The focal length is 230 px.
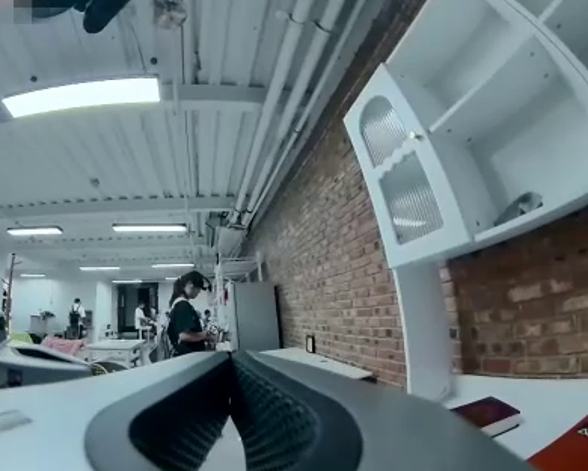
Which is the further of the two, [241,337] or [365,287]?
[241,337]

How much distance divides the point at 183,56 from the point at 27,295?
5497 mm

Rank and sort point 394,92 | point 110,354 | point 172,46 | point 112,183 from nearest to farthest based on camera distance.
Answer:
point 394,92
point 172,46
point 110,354
point 112,183

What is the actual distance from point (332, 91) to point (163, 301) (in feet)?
14.580

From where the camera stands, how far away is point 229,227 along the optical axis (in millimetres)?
3612

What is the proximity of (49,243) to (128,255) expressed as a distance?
1683 mm

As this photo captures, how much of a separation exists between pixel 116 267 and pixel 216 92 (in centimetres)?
393.0

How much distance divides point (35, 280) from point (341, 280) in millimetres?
5776

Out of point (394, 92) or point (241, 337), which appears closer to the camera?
point (394, 92)

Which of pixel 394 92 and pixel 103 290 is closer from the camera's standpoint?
pixel 394 92

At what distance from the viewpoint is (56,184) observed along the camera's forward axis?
2.056 m

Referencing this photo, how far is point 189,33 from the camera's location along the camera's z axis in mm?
1144

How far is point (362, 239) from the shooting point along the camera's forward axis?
1362 millimetres

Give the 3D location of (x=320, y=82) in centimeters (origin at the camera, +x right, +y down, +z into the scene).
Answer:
(21.2, -99.2, 137.5)

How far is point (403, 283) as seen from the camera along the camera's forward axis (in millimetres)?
755

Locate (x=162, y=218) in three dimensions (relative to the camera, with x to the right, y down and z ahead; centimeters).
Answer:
(-220.0, -31.1, 340.7)

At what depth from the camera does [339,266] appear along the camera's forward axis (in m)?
1.585

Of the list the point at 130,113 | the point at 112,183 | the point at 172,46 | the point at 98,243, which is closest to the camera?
the point at 172,46

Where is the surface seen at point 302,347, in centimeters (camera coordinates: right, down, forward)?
(11.3, 107.7, 210.1)

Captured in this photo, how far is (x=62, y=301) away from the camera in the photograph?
2980 mm

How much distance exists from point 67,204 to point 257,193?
10.084 feet

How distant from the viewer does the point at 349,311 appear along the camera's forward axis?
58.03 inches

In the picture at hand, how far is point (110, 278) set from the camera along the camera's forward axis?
3.570 meters
